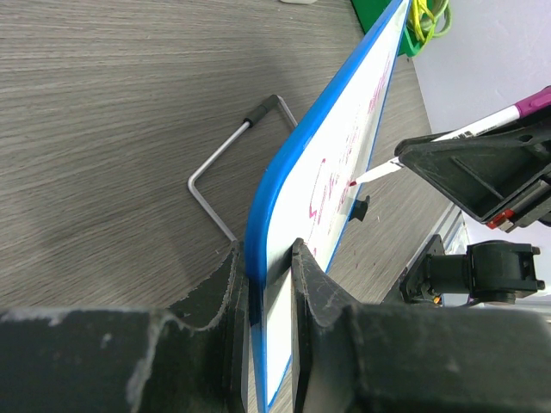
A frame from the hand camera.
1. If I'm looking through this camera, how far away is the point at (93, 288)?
about 0.195 meters
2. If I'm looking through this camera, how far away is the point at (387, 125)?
about 0.556 meters
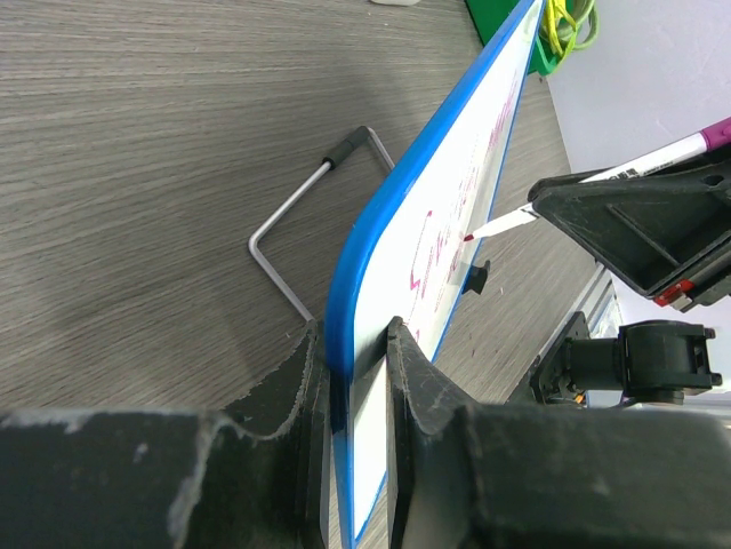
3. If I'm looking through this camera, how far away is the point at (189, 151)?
about 0.235 meters
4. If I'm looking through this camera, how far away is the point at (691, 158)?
about 0.227 meters
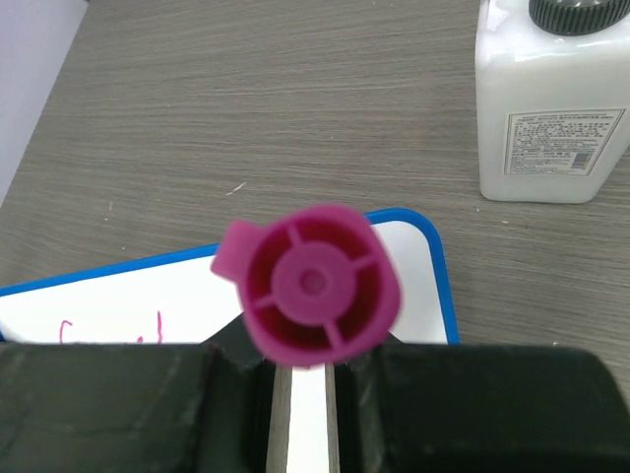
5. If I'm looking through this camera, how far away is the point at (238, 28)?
about 0.468 meters
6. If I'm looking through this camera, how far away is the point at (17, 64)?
about 0.608 meters
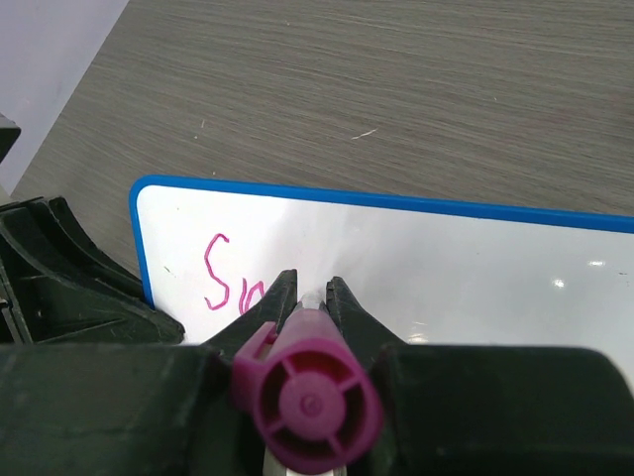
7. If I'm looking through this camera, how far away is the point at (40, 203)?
about 0.240 meters
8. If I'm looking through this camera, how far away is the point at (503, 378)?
about 0.033 meters
